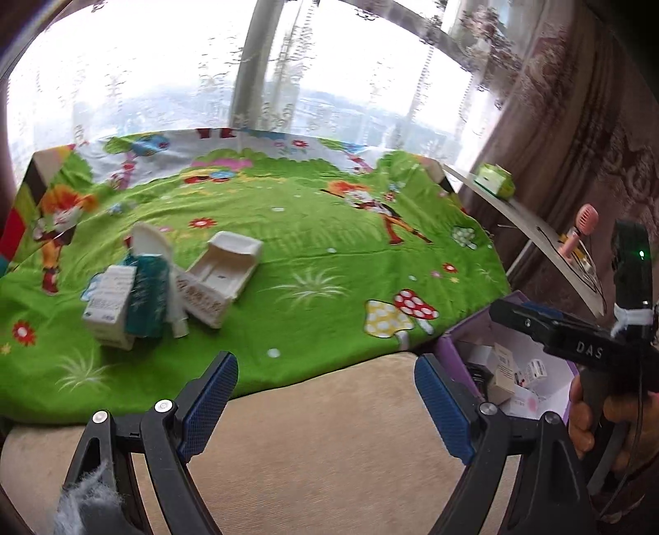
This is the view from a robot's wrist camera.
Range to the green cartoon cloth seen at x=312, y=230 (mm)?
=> Maybe 371 mm.
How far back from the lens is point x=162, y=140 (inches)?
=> I'd estimate 17.5 in.
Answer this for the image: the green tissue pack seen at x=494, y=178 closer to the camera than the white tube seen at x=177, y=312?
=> no
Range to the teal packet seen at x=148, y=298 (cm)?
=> 17.0 cm.
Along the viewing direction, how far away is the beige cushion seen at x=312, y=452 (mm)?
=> Around 151 mm.
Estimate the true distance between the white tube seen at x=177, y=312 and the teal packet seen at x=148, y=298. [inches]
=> Around 1.3 in, point to point.
